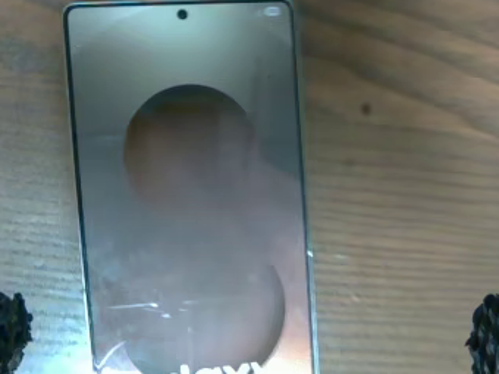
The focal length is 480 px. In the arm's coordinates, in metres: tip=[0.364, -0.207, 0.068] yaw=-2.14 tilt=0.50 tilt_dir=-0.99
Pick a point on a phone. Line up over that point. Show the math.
Phone: at (188, 184)
Spot straight below the gripper: (203, 252)
Gap right in the picture ≈ -0.005 m
Gap up in the picture ≈ 0.023 m
Picture right, in the arm's axes = (cos(yaw), sin(yaw)) = (cos(-2.14), sin(-2.14)) = (-0.539, -0.842)
Picture up, in the arm's axes = (-sin(yaw), cos(yaw)) = (0.842, -0.539)
Move = gap right * picture right + gap up * picture up = -0.005 * (-0.539, -0.842) + 0.023 * (0.842, -0.539) = (0.022, -0.008) m
New position = tip + move = (0.364, -0.207) + (0.022, -0.008) = (0.386, -0.215) m
Length of the move = sqrt(0.022^2 + (-0.008)^2) = 0.023 m
Lined up before moving (within 0.02 m)? 0.023 >= 0.02, so no
